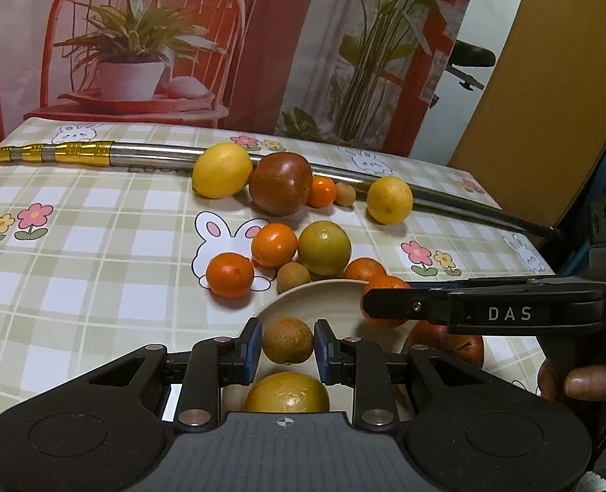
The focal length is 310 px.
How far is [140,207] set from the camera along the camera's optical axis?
264mm

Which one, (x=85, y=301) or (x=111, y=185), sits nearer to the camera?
(x=85, y=301)

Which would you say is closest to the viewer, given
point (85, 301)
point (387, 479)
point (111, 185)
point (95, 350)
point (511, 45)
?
point (387, 479)

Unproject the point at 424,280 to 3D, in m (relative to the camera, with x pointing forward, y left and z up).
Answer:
(0.305, -0.128, -0.035)

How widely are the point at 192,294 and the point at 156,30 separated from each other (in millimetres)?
524

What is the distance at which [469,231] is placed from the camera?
0.417m

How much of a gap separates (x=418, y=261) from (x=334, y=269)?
12.6cm

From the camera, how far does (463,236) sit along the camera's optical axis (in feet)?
1.307

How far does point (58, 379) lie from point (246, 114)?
2.025 ft

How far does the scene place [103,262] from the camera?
207mm

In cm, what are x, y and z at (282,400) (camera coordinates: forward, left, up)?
(13.1, 0.9, -7.2)

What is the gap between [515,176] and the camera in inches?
21.80

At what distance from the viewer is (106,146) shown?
281 mm

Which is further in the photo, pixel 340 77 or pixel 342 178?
pixel 340 77

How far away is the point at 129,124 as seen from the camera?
1.284 feet

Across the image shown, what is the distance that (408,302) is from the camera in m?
0.154

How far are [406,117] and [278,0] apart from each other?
43.5cm

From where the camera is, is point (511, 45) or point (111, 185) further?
point (511, 45)

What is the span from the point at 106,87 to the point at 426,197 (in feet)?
2.029

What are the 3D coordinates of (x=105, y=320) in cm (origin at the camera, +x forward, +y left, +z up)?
(17.5, 13.4, -5.1)

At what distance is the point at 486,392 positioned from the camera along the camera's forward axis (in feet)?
0.200

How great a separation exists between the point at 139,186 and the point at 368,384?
0.298 m

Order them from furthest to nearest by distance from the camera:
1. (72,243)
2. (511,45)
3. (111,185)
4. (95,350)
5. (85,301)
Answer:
(511,45)
(111,185)
(72,243)
(85,301)
(95,350)
